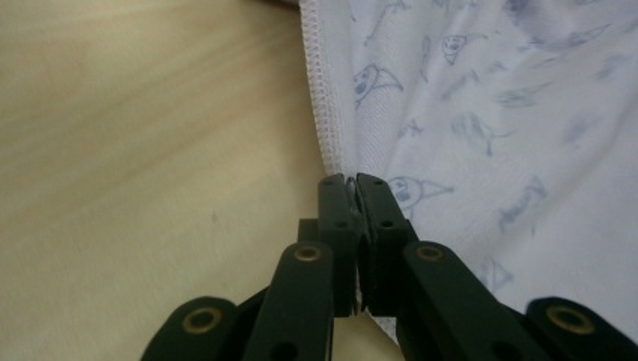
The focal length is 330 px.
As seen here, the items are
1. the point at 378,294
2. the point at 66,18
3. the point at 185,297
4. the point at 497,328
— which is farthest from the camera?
the point at 66,18

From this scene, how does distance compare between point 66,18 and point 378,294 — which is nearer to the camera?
point 378,294

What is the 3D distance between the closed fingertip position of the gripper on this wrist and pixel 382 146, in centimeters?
3.5

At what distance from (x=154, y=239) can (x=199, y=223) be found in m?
0.02

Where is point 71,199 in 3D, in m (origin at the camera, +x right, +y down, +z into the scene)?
(-0.088, 0.007, 0.115)

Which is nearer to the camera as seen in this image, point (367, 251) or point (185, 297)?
point (367, 251)

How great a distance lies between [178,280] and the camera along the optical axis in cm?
11.6

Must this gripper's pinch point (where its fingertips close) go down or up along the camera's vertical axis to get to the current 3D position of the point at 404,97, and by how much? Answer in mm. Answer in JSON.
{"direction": "up", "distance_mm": 47}

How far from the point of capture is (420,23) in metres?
0.17

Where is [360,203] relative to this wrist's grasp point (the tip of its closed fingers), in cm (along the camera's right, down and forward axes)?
(0.2, -0.1, -2.1)

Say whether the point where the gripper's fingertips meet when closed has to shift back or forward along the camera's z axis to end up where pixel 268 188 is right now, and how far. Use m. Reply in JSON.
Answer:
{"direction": "forward", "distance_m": 0.029}

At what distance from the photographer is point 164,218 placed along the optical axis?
0.402 feet

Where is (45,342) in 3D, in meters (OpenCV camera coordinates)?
(-0.083, 0.049, 0.098)

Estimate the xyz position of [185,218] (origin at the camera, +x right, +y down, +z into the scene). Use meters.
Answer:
(-0.051, 0.015, 0.125)

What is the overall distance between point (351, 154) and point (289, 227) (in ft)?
0.14

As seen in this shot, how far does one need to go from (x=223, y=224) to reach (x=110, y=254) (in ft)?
0.13

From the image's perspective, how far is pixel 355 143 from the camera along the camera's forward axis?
4.80 inches

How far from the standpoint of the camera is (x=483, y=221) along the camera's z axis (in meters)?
0.14

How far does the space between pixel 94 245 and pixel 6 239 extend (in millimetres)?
24

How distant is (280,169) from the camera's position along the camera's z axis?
0.15 metres

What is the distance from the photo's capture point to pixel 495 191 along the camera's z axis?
0.16m

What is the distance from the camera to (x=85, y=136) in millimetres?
126

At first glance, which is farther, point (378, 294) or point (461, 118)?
point (461, 118)

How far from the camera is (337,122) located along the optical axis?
11.6 cm

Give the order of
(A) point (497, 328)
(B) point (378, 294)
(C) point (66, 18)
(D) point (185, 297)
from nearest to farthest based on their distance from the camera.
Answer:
(A) point (497, 328) → (B) point (378, 294) → (D) point (185, 297) → (C) point (66, 18)

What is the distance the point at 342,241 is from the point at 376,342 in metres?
0.07

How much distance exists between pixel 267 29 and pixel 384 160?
10.3 cm
